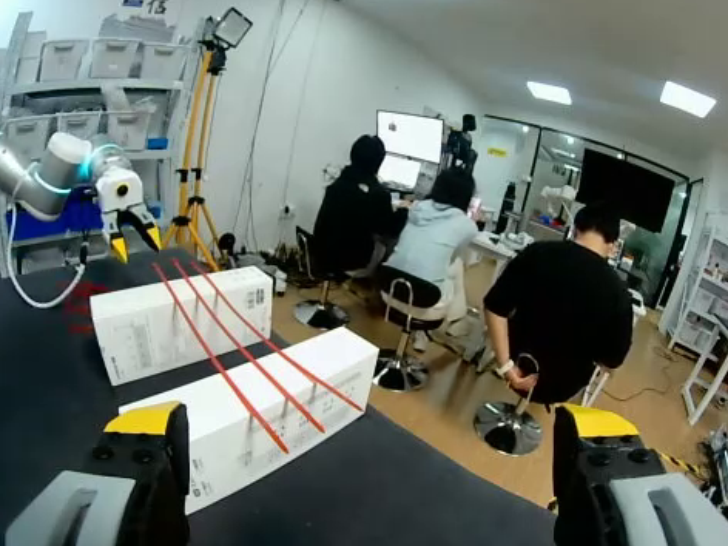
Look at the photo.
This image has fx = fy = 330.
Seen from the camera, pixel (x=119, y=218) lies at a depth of 1.5 feet.
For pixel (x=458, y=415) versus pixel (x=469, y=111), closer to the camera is pixel (x=458, y=415).
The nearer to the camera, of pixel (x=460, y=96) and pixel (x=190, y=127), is pixel (x=190, y=127).
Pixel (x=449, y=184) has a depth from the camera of 4.6 feet.
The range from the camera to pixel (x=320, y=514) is 0.8 feet.
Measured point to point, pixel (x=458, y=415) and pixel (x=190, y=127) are 7.1 feet apart.
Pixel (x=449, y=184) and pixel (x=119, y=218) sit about 4.2 feet from each other.
